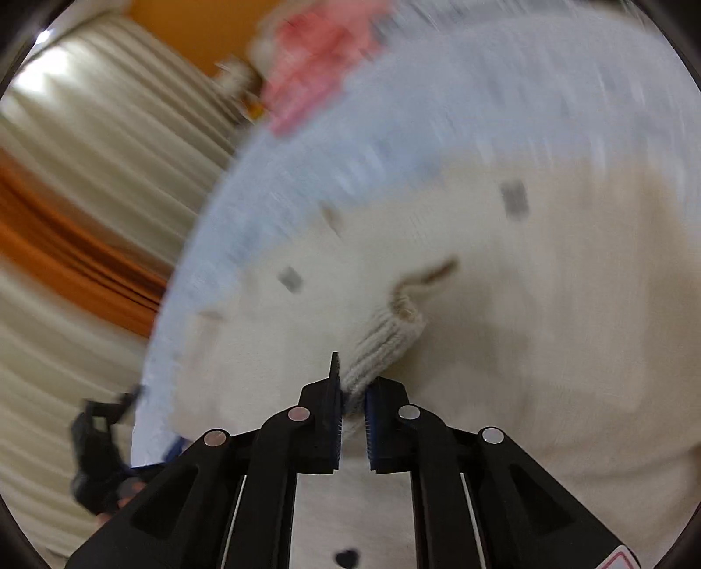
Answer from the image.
(1) From the camera, how far is the point at x=567, y=219? Report lengths in millimetres.
Solution: Roughly 141 mm from the viewpoint.
(2) How much farther from the camera is the point at x=172, y=101 than the point at x=416, y=267? Report lengths in millimetres.
Solution: Roughly 894 mm farther from the camera.
(3) Which is further off, the point at x=471, y=392 or the point at x=492, y=262?
Solution: The point at x=492, y=262, I'd say.
(4) Which is closer to the camera if you compare the point at x=205, y=212 and the point at x=404, y=131?
Solution: Going with the point at x=404, y=131.
(5) The point at x=416, y=267 to the point at x=471, y=392, how far? Report lengths in millimetres.
Solution: Approximately 102 mm.
